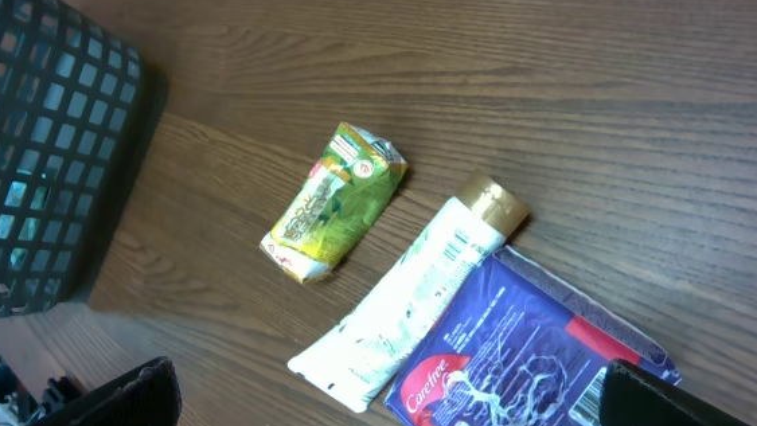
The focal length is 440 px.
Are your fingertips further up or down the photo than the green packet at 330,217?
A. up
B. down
B. down
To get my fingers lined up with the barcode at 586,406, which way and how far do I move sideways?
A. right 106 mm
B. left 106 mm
A. right 106 mm
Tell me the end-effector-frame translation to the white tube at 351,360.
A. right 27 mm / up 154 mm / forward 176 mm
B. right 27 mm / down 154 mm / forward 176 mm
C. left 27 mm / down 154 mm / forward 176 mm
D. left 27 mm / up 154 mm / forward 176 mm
C. left 27 mm / down 154 mm / forward 176 mm
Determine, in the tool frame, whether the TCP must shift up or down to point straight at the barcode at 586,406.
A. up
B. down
B. down
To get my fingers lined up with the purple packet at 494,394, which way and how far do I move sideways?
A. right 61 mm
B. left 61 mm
A. right 61 mm
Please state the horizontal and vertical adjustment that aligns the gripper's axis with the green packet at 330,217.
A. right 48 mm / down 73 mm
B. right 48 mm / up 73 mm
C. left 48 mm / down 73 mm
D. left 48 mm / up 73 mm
C. left 48 mm / down 73 mm
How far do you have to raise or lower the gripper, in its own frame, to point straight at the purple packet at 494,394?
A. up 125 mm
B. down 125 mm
B. down 125 mm
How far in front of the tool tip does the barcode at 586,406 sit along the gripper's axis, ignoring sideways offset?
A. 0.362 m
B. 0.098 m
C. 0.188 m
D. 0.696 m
B. 0.098 m
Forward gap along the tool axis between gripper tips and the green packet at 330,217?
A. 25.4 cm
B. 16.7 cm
A. 25.4 cm
